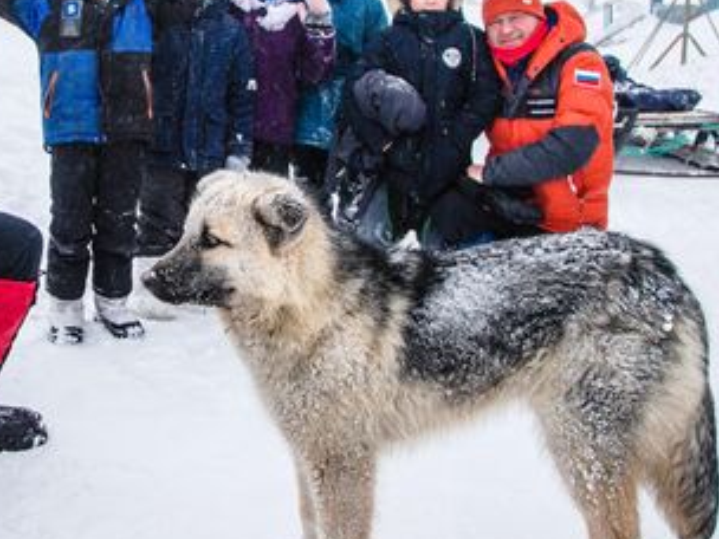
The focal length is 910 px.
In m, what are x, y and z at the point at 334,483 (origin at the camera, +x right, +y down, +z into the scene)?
(-0.08, 0.64, 2.78)

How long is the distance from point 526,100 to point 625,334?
5.04 ft

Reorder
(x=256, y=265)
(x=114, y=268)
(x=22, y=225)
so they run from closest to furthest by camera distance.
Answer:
(x=256, y=265)
(x=22, y=225)
(x=114, y=268)

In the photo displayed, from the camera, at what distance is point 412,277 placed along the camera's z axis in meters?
3.02

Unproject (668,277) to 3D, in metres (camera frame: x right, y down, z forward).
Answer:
(0.94, 0.02, 3.04)

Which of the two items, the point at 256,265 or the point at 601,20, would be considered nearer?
the point at 256,265

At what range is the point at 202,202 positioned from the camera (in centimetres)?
283

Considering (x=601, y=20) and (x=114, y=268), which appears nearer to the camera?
(x=114, y=268)

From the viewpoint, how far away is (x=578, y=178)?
423cm

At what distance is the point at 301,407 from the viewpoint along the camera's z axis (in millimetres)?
2787

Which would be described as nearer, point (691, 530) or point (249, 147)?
point (691, 530)

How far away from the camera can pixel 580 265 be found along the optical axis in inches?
118

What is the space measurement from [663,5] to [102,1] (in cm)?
1833

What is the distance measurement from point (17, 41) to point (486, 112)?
956 cm

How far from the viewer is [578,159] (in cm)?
403

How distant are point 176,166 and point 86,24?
3.37 ft

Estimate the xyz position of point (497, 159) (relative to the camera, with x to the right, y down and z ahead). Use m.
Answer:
(0.59, -0.49, 4.15)

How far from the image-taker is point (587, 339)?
2909mm

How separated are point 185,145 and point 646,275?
9.33 ft

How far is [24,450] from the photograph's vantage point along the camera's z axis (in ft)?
11.9

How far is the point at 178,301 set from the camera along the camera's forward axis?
2759mm

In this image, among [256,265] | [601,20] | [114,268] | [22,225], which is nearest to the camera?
[256,265]

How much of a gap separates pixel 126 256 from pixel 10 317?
143 centimetres
